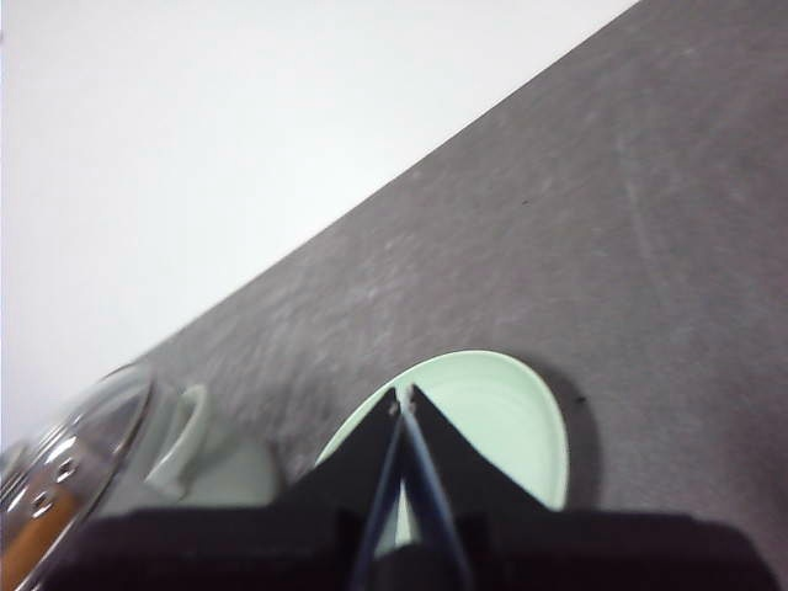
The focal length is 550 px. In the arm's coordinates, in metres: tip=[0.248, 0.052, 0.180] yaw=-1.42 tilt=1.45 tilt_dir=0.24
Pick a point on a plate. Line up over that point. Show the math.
Plate: pixel (517, 420)
Where the gripper would land: below the image
Gap right in the image: about -0.024 m
Gap up in the image: about 0.145 m
Image right, in the arm's axes = (cos(yaw), sin(yaw)) = (cos(-1.42), sin(-1.42)) = (0.150, -0.989)
Image up, in the arm's axes = (-sin(yaw), cos(yaw)) = (0.989, 0.150)
Move = gap right * image right + gap up * image up = -0.024 * (0.150, -0.989) + 0.145 * (0.989, 0.150) = (0.140, 0.045) m
Target = tip + move = (0.248, 0.052) + (0.140, 0.045) = (0.388, 0.097) m
Distance to move = sqrt(0.140^2 + 0.045^2) = 0.147 m
Lined up to begin with (within 0.02 m)? 0.147 >= 0.02, so no
